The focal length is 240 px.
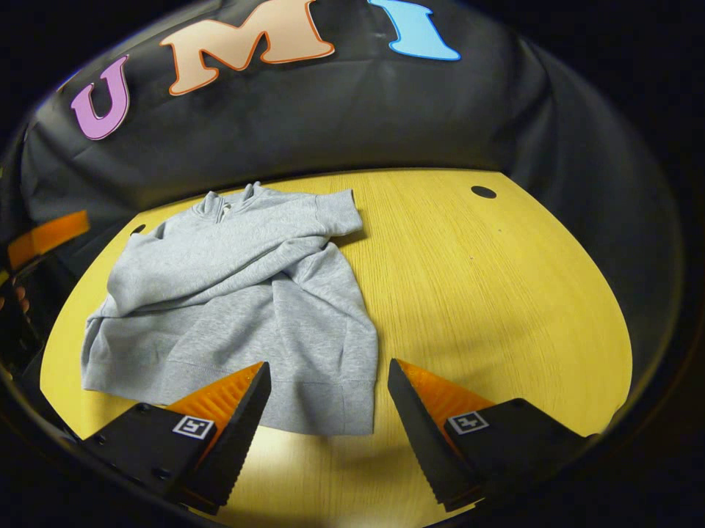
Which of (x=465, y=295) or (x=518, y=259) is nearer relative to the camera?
(x=465, y=295)

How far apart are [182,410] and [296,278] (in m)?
0.193

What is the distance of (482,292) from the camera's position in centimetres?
23.6

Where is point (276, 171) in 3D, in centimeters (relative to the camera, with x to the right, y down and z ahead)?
(-16.7, -23.9, 47.6)

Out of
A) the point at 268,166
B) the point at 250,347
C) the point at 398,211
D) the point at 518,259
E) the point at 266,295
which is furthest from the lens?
the point at 268,166

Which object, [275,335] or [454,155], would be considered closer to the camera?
[275,335]

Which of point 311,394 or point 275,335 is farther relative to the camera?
point 275,335

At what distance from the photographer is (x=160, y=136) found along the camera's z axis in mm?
330

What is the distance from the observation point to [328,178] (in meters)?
0.476

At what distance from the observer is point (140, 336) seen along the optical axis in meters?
0.185

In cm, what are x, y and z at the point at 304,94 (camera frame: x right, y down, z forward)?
(-8.5, -39.8, 35.4)

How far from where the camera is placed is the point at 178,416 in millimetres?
54

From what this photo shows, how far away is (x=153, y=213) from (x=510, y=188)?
3.027ft

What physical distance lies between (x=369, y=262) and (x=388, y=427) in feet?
0.671

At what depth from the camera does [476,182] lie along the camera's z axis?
44.7 centimetres

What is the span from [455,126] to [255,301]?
1.882ft

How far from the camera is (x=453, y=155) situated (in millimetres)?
478

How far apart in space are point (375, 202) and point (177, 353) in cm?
37.4

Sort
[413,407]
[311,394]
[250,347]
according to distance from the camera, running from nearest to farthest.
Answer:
1. [413,407]
2. [311,394]
3. [250,347]

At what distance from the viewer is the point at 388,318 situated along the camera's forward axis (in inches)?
8.74

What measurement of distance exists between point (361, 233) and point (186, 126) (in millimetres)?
486

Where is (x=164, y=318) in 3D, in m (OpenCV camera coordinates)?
(-0.229, 0.076, 0.214)

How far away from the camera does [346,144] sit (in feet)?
1.467
